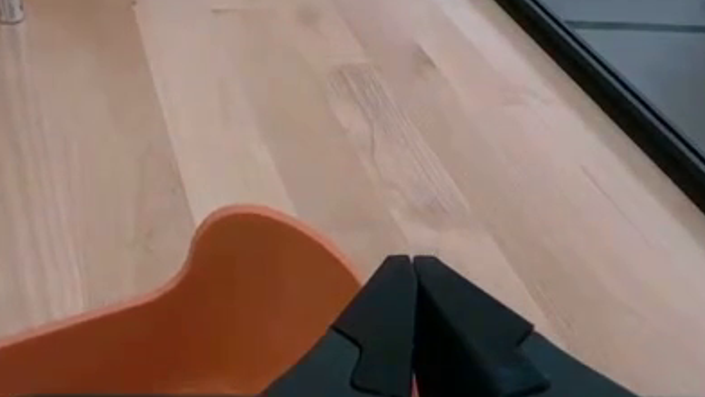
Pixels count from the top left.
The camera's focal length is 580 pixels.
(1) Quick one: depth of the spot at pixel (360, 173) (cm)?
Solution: About 29.9 centimeters from the camera.
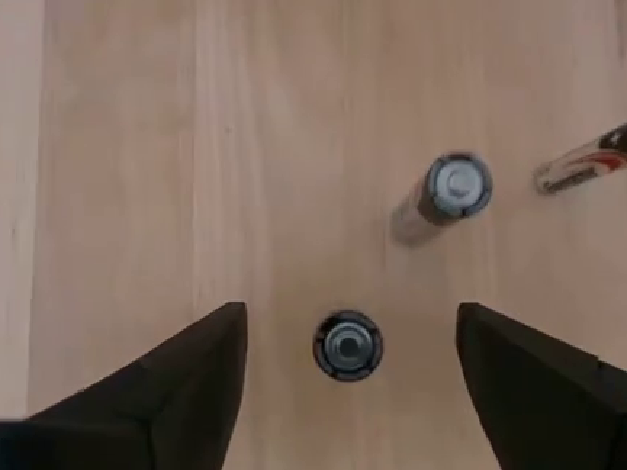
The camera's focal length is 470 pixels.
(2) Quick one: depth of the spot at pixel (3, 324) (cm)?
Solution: About 14.6 centimeters from the camera.
